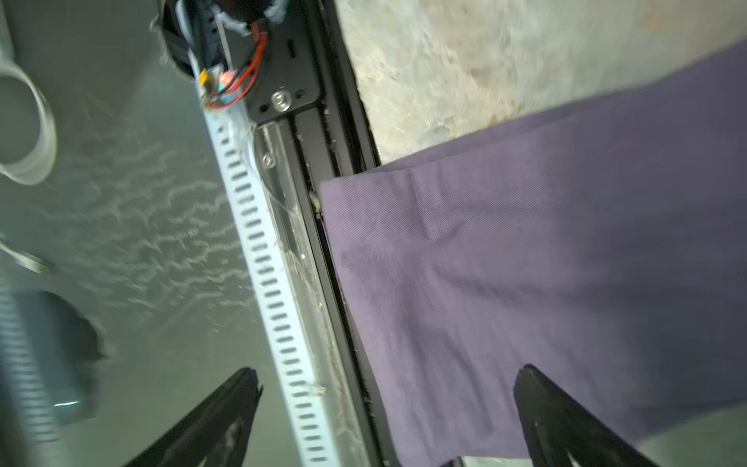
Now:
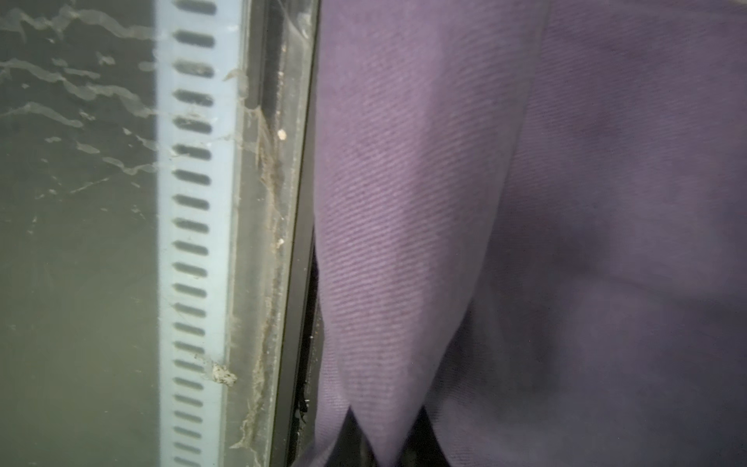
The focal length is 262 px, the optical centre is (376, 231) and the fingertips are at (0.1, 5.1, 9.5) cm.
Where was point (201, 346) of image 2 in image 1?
[303, 379]
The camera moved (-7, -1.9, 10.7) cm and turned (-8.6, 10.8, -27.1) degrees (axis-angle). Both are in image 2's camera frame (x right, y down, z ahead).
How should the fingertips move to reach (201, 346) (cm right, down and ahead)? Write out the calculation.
Match in image 1: (303, 379)
Lens distortion: small, but non-square pixels can throw off triangulation
Estimated depth ≈ 14.3 cm
Right of the camera ≈ -9.6 cm
Down from the camera ≈ 5.9 cm
From the fingertips = (right, down, depth) − fingertips = (-9.6, 5.9, 14.3) − (0.1, 5.1, 9.5) = (-9.7, 0.8, 4.8) cm
If I closed now, would that point be between the fingertips? no
